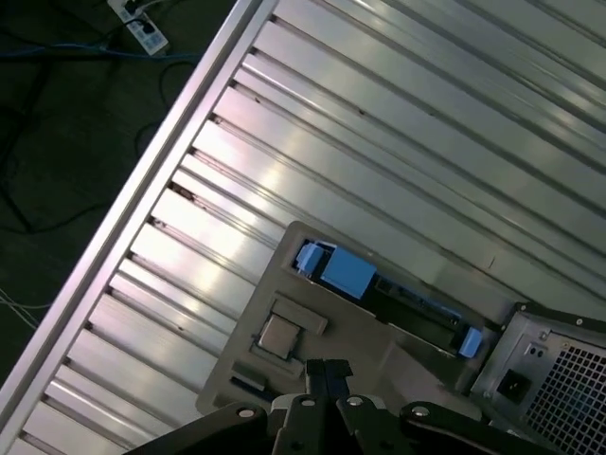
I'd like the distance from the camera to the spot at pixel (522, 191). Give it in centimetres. 38.5 cm.
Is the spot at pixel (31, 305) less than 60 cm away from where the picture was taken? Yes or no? No.
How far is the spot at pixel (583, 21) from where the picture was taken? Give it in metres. 0.396 m.
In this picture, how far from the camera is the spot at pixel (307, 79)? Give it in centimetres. 38.5 cm.
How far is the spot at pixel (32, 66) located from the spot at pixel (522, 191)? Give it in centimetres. 141.8 cm.
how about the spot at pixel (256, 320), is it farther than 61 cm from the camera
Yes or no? No.
